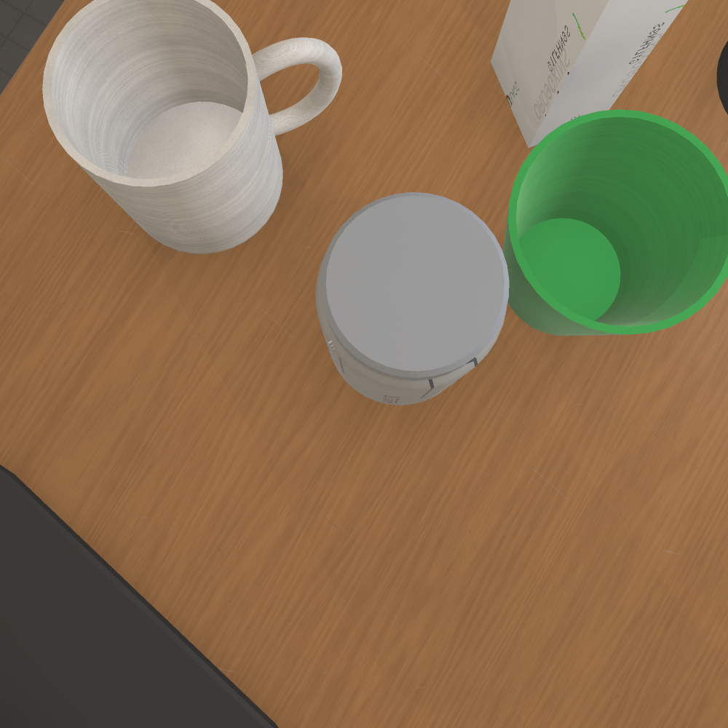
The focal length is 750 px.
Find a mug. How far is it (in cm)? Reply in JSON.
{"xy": [177, 114], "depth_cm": 37.6}
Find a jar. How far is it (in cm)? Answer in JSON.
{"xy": [410, 296], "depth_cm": 25.2}
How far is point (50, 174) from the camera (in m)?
0.377
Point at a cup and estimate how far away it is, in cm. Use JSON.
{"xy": [616, 227], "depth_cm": 35.8}
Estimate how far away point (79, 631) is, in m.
0.342
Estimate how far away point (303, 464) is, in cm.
36.1
